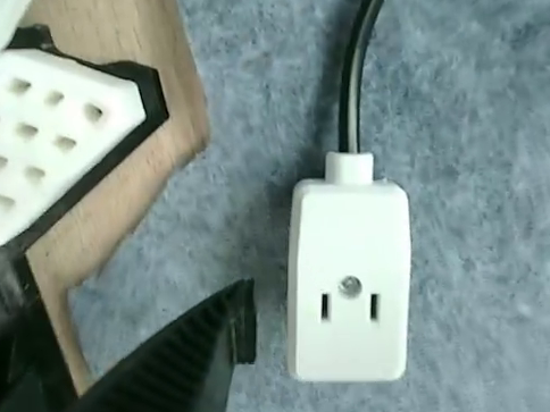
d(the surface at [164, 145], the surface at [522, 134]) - 0.100 metres.
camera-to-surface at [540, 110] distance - 0.140 metres.
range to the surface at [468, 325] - 0.159 metres.
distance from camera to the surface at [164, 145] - 0.145 metres.
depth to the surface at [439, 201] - 0.147 metres.
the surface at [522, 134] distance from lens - 0.142 metres.
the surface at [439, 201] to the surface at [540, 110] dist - 0.037 metres.
